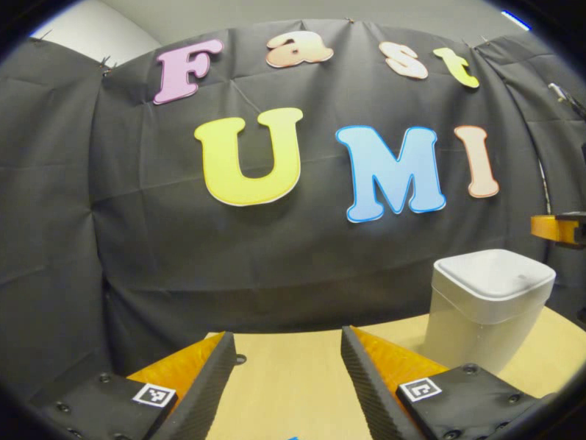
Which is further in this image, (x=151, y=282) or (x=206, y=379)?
(x=151, y=282)

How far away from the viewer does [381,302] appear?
79.1cm

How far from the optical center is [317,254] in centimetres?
77.0

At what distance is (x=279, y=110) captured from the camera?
758mm

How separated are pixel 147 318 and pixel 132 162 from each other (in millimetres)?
716

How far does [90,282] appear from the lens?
666 millimetres

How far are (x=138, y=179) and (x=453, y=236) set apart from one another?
124.0 centimetres

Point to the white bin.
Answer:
(487, 304)

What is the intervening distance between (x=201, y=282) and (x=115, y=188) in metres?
0.54

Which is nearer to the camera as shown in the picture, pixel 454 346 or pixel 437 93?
pixel 454 346

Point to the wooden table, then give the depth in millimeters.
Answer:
(277, 385), 439 millimeters

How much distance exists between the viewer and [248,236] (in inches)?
29.97

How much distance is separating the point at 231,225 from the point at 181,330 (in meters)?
0.53

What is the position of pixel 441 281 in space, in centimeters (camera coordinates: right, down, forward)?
(29.6, 13.2, 38.4)

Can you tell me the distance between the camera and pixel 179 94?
0.73 metres

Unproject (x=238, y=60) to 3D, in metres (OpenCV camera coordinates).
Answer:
(-0.211, -0.762, 0.755)

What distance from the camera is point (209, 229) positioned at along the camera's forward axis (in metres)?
0.75

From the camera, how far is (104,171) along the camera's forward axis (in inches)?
28.36

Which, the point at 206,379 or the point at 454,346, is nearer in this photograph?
the point at 206,379
